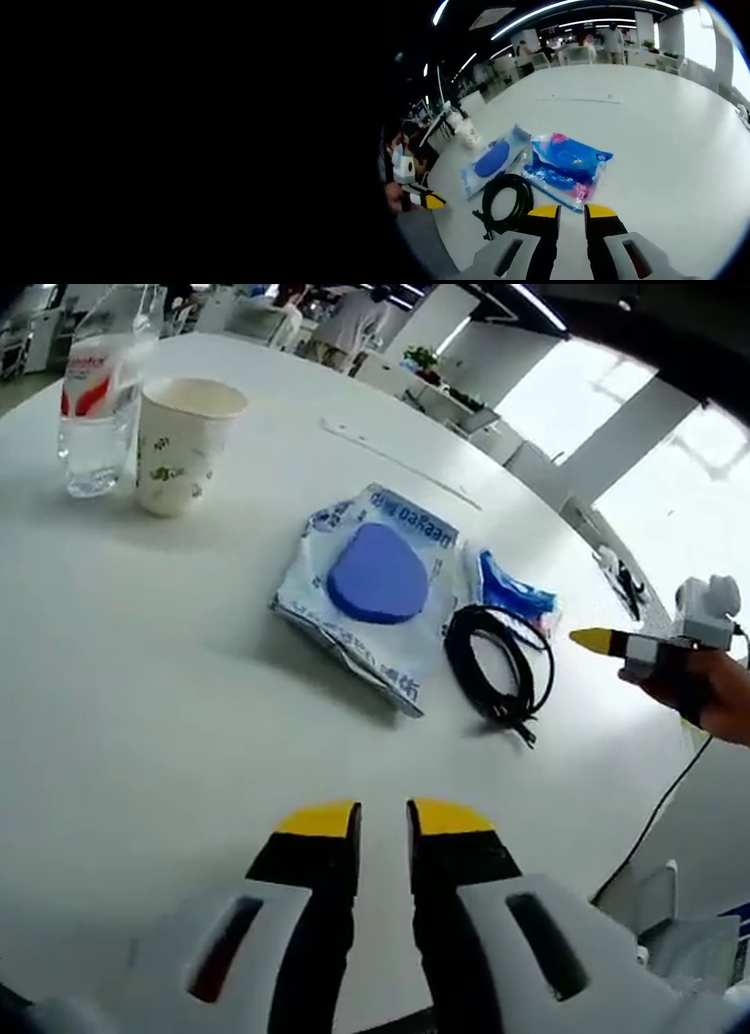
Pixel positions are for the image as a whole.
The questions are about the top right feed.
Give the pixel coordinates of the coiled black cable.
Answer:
(505,202)

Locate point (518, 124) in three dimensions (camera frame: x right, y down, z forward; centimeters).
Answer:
(-15.1, -6.3, 34.1)

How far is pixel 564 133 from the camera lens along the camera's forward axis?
0.886ft

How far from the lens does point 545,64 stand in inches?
90.60

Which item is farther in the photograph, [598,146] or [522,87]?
[522,87]

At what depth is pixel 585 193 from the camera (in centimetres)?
16.4

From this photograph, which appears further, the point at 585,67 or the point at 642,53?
the point at 642,53

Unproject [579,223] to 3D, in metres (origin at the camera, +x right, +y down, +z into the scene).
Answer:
(0.014, 0.105, 0.141)

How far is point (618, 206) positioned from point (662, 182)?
85 millimetres

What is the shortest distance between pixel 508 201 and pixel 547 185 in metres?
0.08

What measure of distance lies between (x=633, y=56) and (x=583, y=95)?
2814 mm

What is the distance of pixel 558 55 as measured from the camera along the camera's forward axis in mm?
2544

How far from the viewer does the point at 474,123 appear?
46.2cm

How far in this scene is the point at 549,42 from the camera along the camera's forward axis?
238.0 cm

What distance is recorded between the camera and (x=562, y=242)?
0.13 m

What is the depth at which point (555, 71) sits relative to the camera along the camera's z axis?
2.480ft

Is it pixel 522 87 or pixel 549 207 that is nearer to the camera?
pixel 549 207

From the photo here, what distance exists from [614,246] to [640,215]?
4.66 inches

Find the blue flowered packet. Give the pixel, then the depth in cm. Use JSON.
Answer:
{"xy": [568, 166], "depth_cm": 18.7}
